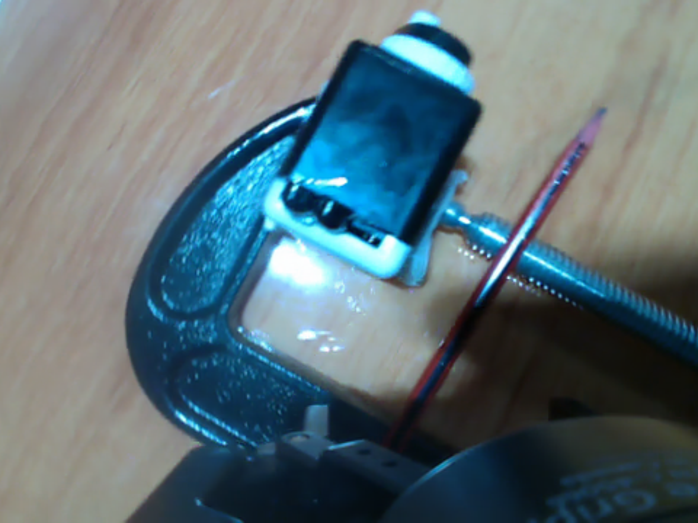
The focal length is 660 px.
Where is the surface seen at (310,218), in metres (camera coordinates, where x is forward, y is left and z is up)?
(0.183, 0.011, 0.012)

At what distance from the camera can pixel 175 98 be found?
27.2 cm

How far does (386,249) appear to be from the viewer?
0.611 ft

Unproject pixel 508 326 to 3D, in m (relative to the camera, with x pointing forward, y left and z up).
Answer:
(0.267, -0.064, -0.026)

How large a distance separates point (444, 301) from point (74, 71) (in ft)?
0.593

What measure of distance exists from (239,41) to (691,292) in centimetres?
20.8

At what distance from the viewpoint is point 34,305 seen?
0.891 ft

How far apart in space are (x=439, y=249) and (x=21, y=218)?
0.175 m

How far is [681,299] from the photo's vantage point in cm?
26.6

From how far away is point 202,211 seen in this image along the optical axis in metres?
0.253

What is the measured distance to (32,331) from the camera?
27.2 cm

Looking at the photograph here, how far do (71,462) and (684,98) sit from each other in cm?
28.9

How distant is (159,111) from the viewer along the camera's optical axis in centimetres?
27.2

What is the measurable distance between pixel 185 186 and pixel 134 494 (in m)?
0.129

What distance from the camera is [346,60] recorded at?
188mm

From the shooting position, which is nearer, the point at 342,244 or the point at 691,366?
the point at 342,244

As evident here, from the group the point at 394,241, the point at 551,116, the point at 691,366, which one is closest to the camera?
the point at 394,241

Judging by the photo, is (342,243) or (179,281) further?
(179,281)

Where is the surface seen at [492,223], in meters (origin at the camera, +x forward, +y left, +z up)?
(0.244, -0.053, 0.014)

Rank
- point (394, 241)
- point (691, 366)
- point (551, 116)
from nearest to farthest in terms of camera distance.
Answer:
point (394, 241) → point (691, 366) → point (551, 116)

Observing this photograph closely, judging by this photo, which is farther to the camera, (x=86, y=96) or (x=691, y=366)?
(x=86, y=96)

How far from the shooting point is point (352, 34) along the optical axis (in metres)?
0.270
